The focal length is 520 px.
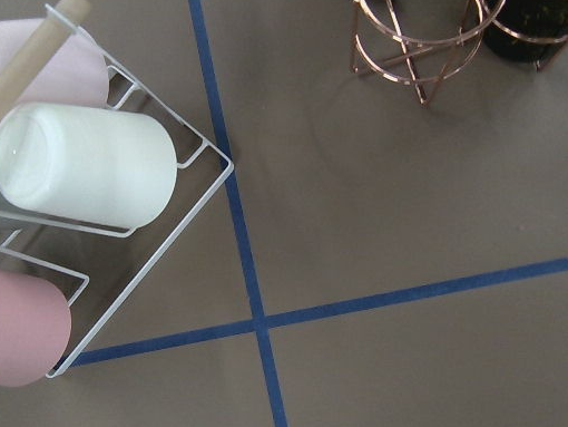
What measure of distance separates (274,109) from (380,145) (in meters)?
0.088

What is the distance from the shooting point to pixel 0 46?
0.283 metres

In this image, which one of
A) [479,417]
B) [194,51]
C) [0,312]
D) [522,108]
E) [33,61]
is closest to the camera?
[33,61]

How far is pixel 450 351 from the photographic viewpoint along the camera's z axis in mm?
382

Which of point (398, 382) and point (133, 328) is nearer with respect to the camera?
point (398, 382)

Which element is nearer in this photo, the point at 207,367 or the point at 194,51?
the point at 207,367

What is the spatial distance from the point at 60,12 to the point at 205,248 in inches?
8.09

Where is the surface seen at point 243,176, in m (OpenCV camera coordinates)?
(-0.033, -0.029, 0.415)

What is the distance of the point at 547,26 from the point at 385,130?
125 mm

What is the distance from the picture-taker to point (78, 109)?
280mm

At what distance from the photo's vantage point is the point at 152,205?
31.5 cm

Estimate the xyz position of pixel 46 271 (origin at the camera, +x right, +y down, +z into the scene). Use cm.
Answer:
(-19.7, 4.8, 42.1)

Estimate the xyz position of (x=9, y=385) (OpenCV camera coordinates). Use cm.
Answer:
(-18.2, 11.4, 33.3)

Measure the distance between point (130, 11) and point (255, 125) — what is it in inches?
5.83

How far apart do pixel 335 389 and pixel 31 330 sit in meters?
0.218

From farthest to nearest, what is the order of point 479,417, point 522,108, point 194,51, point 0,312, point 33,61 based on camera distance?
point 194,51, point 522,108, point 479,417, point 0,312, point 33,61

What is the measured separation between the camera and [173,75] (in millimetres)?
431

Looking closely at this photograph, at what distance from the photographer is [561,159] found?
39.0 centimetres

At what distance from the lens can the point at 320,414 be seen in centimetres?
38.6

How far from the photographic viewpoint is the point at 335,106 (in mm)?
413

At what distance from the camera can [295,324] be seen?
15.59 inches

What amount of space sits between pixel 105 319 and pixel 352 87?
270 millimetres

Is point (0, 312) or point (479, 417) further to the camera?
point (479, 417)
